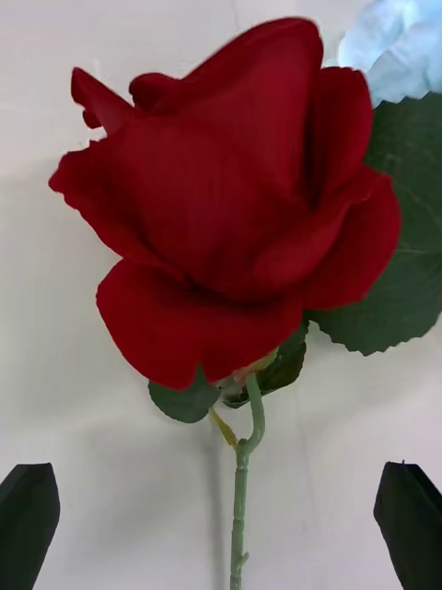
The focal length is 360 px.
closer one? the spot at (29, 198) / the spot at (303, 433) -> The spot at (29, 198).
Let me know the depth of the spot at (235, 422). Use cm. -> ~16.8 cm.
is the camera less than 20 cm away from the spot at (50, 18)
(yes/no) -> Yes.
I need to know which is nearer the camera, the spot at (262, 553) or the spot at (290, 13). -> The spot at (290, 13).
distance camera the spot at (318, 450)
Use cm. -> ~18.8 cm.
